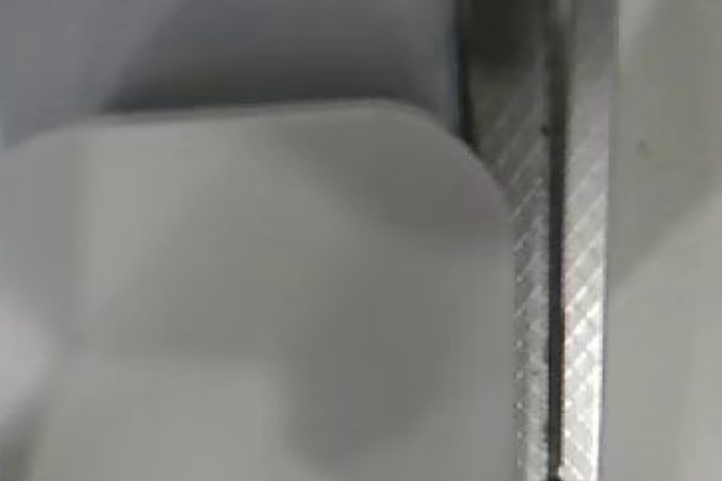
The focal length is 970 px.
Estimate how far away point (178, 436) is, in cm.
11.5
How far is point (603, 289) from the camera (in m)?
0.136
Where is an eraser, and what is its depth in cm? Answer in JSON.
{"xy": [259, 404], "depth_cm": 11.3}
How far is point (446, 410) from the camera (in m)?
0.111
